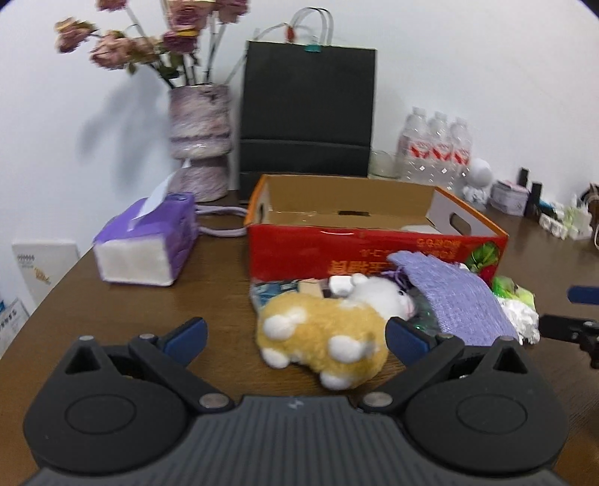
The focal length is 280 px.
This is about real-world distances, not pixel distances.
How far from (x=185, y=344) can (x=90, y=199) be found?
78.9 centimetres

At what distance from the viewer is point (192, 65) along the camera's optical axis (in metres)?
0.407

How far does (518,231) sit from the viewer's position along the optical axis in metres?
0.521

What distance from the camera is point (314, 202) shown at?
504 millimetres

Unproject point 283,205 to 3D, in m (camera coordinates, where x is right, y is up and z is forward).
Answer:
(-0.025, 0.084, 0.505)

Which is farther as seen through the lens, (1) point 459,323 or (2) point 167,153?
(2) point 167,153

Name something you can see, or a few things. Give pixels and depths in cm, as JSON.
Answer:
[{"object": "plush toy", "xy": [326, 329], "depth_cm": 18.2}, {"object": "tissue pack", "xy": [146, 243], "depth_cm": 26.9}, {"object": "brown table", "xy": [150, 318], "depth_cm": 25.2}, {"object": "red cardboard box", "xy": [374, 251], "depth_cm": 29.1}]

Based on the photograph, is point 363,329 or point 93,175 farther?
point 93,175

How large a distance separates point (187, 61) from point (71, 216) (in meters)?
0.612

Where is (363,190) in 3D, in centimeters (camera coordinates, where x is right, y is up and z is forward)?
(12.2, 11.1, 49.7)

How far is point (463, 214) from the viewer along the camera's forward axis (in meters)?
0.401

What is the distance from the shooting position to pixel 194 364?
0.684 feet

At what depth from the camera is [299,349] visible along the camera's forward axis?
0.188m

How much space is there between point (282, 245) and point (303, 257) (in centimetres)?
2.6

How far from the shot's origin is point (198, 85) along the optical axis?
43.5 cm

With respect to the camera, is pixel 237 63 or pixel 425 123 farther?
pixel 425 123

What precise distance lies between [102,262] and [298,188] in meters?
0.344

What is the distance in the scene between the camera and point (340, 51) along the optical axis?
0.435 m
